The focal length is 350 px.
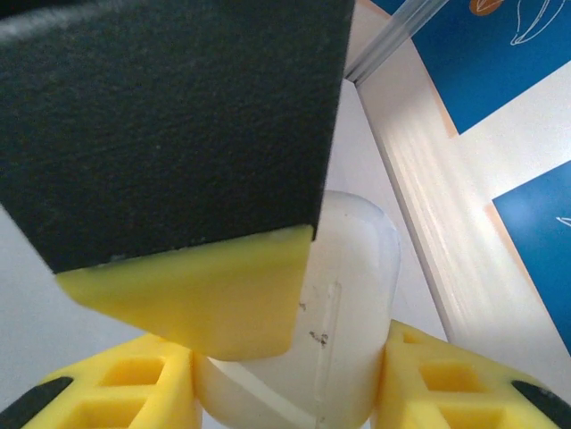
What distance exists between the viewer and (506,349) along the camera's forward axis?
476mm

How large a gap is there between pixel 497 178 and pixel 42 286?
0.573 meters

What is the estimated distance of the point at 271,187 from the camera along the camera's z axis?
48 mm

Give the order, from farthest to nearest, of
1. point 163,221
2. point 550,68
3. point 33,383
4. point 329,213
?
point 550,68, point 33,383, point 329,213, point 163,221

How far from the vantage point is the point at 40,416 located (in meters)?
0.053

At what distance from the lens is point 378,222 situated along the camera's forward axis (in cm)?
7.3

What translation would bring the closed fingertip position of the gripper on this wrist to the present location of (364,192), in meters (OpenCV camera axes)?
(0.129, -0.069, 0.473)

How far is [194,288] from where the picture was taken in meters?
0.055

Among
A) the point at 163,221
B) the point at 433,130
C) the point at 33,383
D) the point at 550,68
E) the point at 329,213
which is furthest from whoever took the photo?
the point at 433,130

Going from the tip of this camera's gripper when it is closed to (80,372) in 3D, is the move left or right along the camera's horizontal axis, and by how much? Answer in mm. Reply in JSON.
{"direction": "left", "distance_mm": 39}

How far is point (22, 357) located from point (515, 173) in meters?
0.595

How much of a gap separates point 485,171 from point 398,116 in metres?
0.212

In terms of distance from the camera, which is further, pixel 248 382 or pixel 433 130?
pixel 433 130

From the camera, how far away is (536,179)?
47.9cm

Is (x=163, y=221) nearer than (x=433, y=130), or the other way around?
(x=163, y=221)

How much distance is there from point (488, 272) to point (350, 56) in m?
0.510

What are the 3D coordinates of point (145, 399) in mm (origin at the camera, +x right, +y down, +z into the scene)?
(-23, 31, 58)

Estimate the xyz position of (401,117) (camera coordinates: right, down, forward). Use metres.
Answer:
(0.229, -0.188, 0.678)

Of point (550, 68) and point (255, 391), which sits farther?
point (550, 68)

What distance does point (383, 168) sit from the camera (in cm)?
64.3

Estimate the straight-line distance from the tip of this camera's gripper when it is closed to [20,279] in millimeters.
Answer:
243

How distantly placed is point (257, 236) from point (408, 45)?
0.764 m

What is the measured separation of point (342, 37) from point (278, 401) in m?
0.068

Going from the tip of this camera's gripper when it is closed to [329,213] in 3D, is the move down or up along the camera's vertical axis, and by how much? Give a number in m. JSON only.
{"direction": "up", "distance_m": 0.034}

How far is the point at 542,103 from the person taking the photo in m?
0.487

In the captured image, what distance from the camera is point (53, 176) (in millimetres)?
46

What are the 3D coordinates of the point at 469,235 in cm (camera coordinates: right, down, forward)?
(28.9, 3.3, 54.1)
